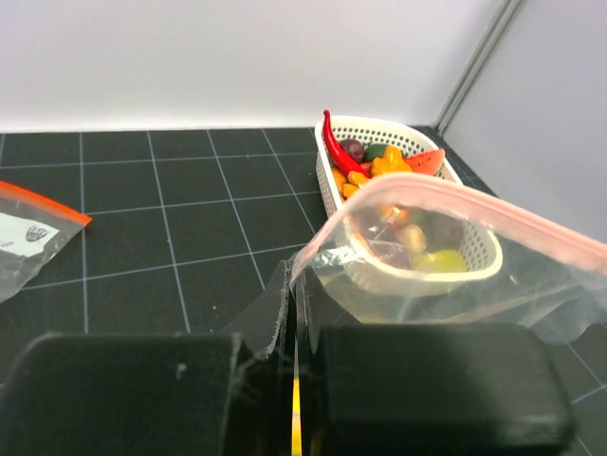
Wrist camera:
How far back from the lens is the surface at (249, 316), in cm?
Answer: 9.5 cm
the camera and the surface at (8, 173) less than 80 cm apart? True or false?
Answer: true
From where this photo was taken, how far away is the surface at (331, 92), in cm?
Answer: 77.2 cm
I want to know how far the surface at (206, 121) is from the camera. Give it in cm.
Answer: 70.2 cm
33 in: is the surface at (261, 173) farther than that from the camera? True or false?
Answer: false
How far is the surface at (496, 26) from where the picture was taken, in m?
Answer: 0.786 m
